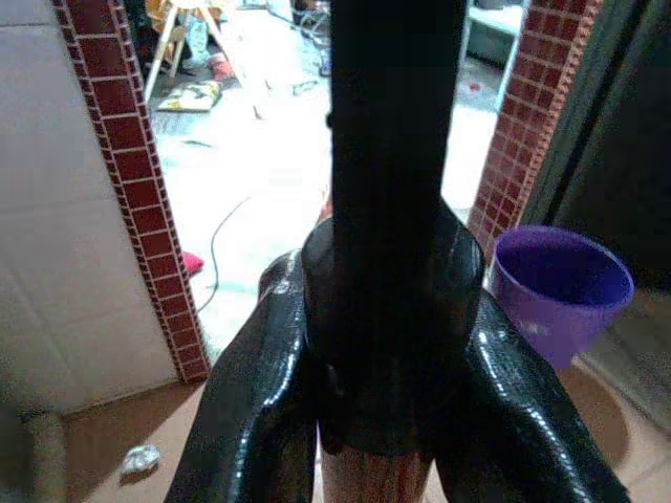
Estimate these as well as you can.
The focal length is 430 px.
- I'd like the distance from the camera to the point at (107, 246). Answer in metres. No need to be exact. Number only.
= 0.71
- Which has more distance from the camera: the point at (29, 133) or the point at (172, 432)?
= point at (172, 432)
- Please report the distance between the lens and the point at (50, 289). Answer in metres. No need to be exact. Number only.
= 0.72
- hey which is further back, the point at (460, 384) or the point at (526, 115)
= point at (526, 115)
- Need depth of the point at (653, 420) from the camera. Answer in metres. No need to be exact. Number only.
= 0.94
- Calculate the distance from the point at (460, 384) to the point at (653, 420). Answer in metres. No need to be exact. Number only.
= 1.15
